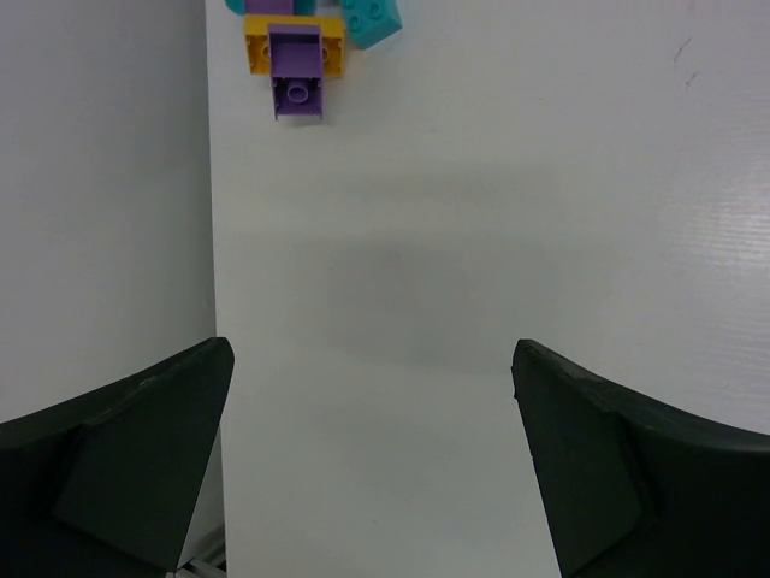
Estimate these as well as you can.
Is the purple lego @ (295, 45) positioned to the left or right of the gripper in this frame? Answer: left
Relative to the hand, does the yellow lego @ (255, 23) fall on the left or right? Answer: left
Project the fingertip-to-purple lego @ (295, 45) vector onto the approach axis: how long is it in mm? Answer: 217
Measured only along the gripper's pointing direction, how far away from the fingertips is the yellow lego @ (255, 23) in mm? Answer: 243
